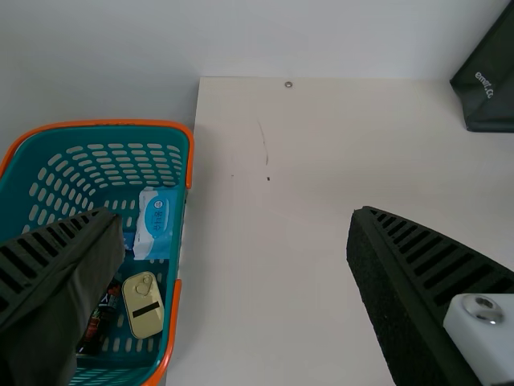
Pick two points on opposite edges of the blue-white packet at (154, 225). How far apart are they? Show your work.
Actual span ~ 13.3 cm
Edges: (151, 259), (159, 188)
Span in pixels = sqrt((159 - 151)**2 + (259 - 188)**2) = 71 px
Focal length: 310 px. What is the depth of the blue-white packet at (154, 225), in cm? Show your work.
Distance = focal length * actual span / span in pixels = 310 * 13.3 / 71 = 58.1 cm
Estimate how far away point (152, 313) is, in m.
0.494
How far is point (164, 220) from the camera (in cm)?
56.2
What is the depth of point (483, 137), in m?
0.546
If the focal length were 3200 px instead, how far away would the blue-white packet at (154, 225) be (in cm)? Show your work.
Distance = focal length * actual span / span in pixels = 3200 * 13.3 / 71 = 599.4 cm
